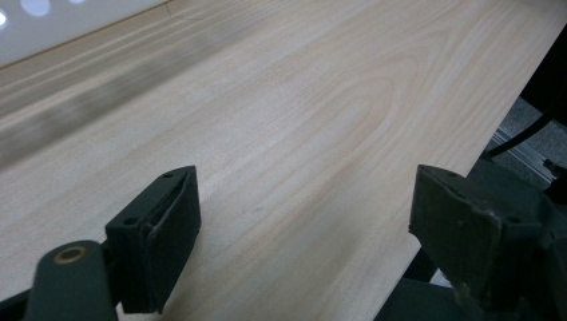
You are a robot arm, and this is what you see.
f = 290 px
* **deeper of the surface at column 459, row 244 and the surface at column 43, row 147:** surface at column 43, row 147
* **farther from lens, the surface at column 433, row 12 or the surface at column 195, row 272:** surface at column 433, row 12
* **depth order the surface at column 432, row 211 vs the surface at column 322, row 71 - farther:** surface at column 322, row 71
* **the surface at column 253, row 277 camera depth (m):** 0.103
